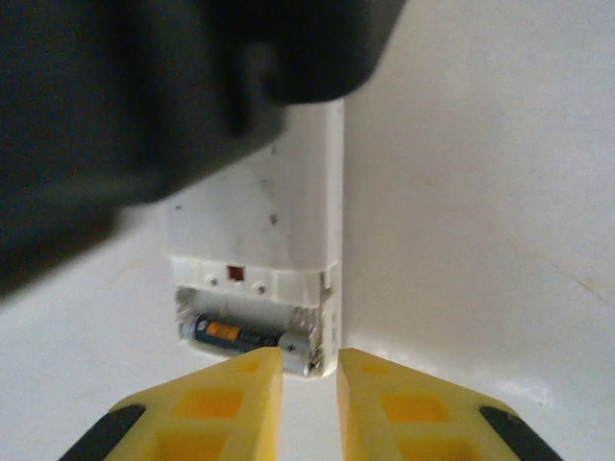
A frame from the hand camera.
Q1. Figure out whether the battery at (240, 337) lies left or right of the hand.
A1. Left.

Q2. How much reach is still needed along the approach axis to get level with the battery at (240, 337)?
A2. 0.8 inches.

